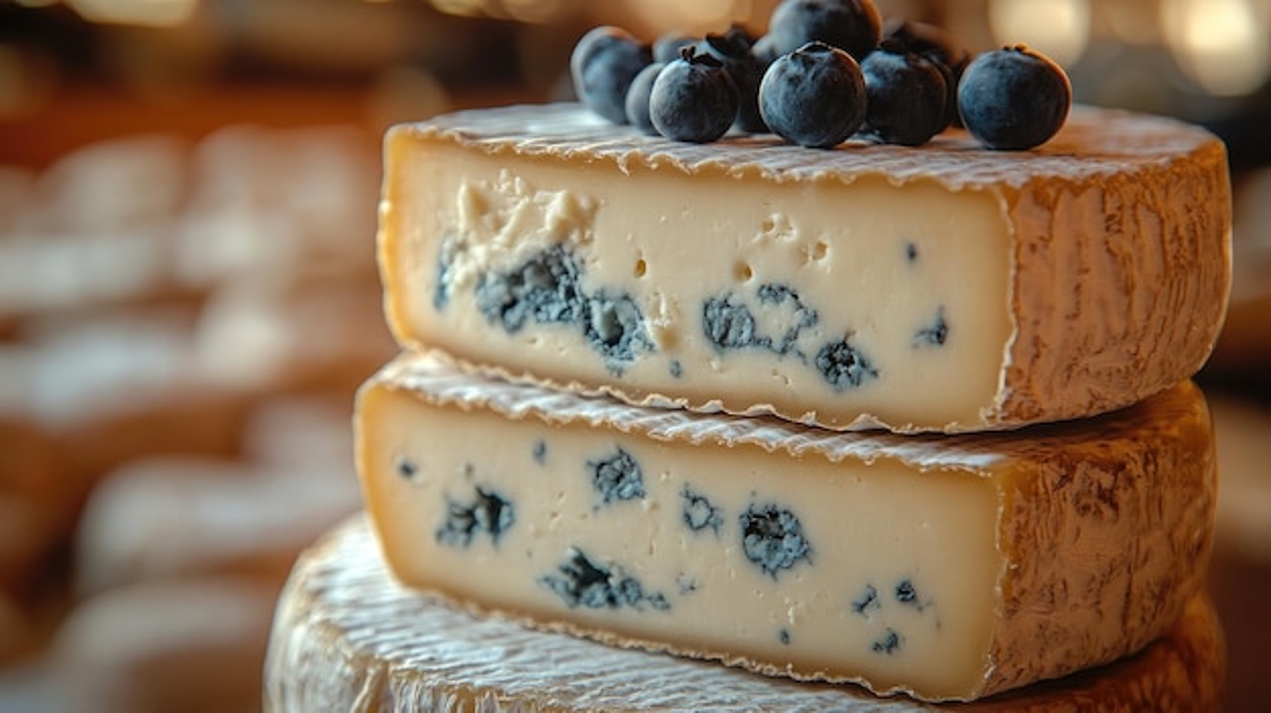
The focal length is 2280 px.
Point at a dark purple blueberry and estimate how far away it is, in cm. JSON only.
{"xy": [1014, 98], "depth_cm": 31.9}
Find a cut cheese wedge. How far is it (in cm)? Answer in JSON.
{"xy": [794, 531], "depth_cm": 32.1}
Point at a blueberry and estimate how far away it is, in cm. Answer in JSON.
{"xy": [813, 96], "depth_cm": 31.5}
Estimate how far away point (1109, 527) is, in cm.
31.4
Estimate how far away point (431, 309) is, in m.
0.349
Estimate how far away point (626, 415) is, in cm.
32.8
